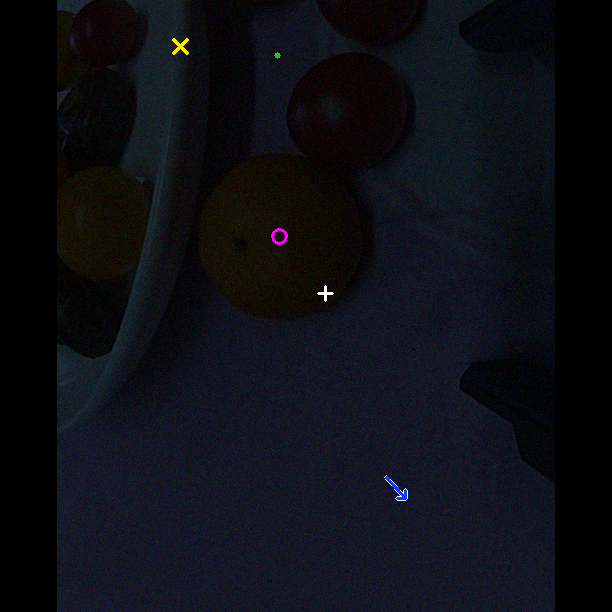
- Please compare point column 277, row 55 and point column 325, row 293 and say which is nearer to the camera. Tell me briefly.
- Point column 325, row 293.
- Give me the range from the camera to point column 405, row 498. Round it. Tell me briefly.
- 5 in from the camera.
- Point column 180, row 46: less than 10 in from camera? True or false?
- true
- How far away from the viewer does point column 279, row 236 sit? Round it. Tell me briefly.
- Close to 5 in.
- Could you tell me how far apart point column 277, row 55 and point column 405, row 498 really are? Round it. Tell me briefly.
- About 6 in apart.
